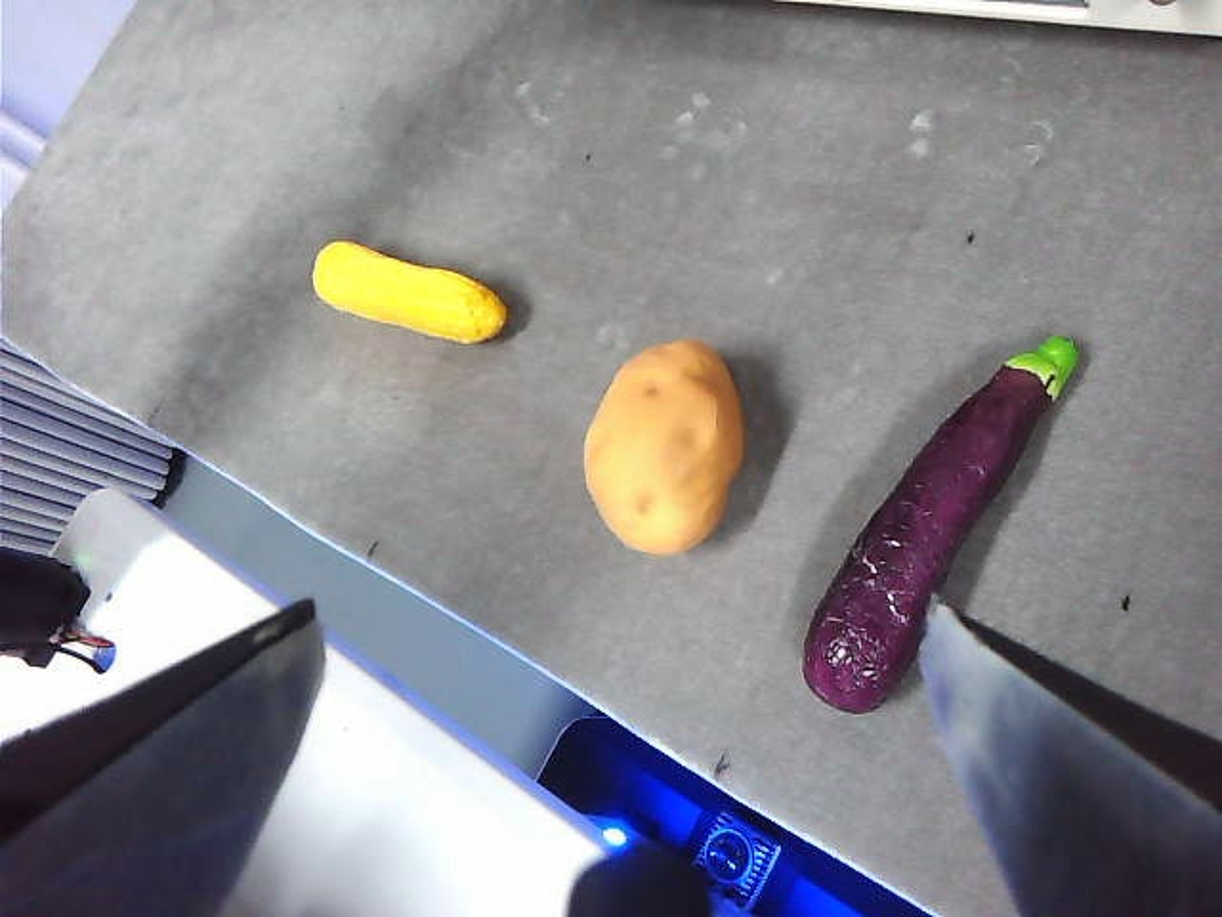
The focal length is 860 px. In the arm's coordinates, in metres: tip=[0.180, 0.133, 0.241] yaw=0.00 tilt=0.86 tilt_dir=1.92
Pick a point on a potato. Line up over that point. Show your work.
Potato: pixel (663, 440)
Going straight down, the gripper lands at: (848, 756)
Error right in the image: about -0.052 m
Error up in the image: about 0.116 m
Image right, in the arm's axes = (cos(yaw), sin(yaw)) = (cos(0.00), sin(0.00)) = (1.000, 0.000)
Image up, in the arm's axes = (-sin(yaw), cos(yaw)) = (0.000, 1.000)
Move = error right * image right + error up * image up = -0.052 * (1.000, 0.000) + 0.116 * (0.000, 1.000) = (-0.052, 0.116) m
Goal = tip + move = (0.180, 0.133) + (-0.052, 0.116) = (0.128, 0.249) m
Length of the move = sqrt((-0.052)^2 + 0.116^2) = 0.127 m
Lined up already (within 0.02 m)? 0.127 >= 0.02, so no
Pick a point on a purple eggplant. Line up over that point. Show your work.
Purple eggplant: pixel (867, 625)
Going straight down, the gripper lands at: (848, 756)
Error right in the image: about 0.016 m
Error up in the image: about 0.041 m
Image right, in the arm's axes = (cos(yaw), sin(yaw)) = (cos(0.00), sin(0.00)) = (1.000, 0.000)
Image up, in the arm's axes = (-sin(yaw), cos(yaw)) = (0.000, 1.000)
Move = error right * image right + error up * image up = 0.016 * (1.000, 0.000) + 0.041 * (0.000, 1.000) = (0.016, 0.041) m
Goal = tip + move = (0.180, 0.133) + (0.016, 0.041) = (0.196, 0.174) m
Length of the move = sqrt(0.016^2 + 0.041^2) = 0.044 m
Lined up already (within 0.02 m)? 0.044 >= 0.02, so no
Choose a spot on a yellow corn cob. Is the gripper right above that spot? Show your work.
Yellow corn cob: pixel (430, 300)
Going straight down, the gripper lands at: (848, 756)
Error right in the image: about -0.190 m
Error up in the image: about 0.231 m
Image right, in the arm's axes = (cos(yaw), sin(yaw)) = (cos(0.00), sin(0.00)) = (1.000, 0.000)
Image up, in the arm's axes = (-sin(yaw), cos(yaw)) = (0.000, 1.000)
Move = error right * image right + error up * image up = -0.190 * (1.000, 0.000) + 0.231 * (0.000, 1.000) = (-0.190, 0.231) m
Goal = tip + move = (0.180, 0.133) + (-0.190, 0.231) = (-0.010, 0.364) m
Length of the move = sqrt((-0.190)^2 + 0.231^2) = 0.299 m
Lined up (within 0.02 m)? 0.299 >= 0.02, so no
